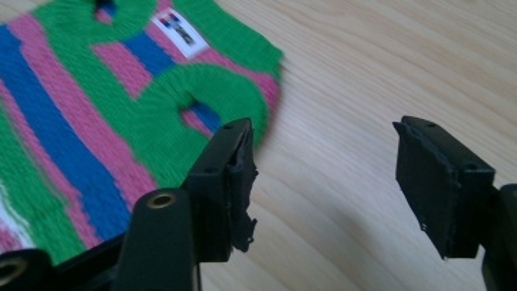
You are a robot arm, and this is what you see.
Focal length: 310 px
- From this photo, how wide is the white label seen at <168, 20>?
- 1.6 centimeters
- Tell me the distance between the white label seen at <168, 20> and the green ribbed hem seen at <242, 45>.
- 5.1 centimeters
